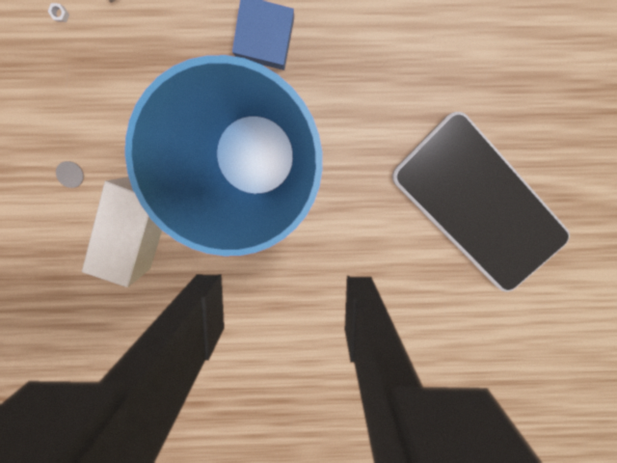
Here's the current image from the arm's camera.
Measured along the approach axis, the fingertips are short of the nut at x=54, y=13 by 0.132m.
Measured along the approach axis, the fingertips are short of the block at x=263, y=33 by 0.120m.
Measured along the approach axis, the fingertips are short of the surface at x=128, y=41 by 0.135m.
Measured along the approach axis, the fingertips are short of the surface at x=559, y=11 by 0.144m.
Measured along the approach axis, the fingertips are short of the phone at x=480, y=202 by 0.136m.
